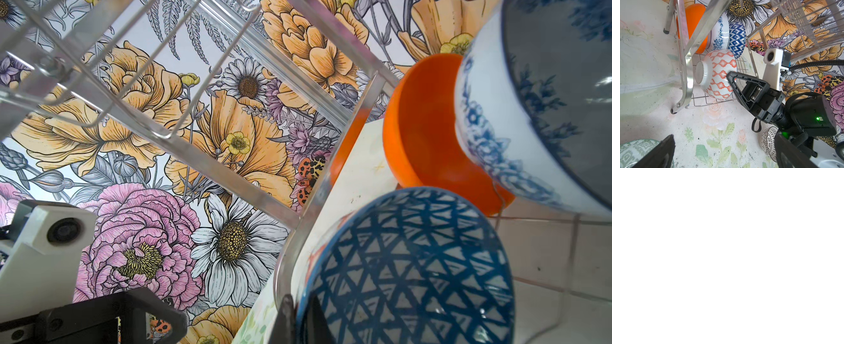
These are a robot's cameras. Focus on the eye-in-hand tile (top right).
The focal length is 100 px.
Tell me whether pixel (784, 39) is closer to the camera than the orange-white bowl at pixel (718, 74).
No.
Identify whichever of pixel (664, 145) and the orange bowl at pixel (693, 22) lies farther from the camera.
The orange bowl at pixel (693, 22).
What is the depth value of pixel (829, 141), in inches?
23.9 inches.
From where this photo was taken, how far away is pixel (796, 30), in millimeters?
557 millimeters.
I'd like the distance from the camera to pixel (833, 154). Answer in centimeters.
23.4 centimeters.
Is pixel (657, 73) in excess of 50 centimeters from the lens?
No.
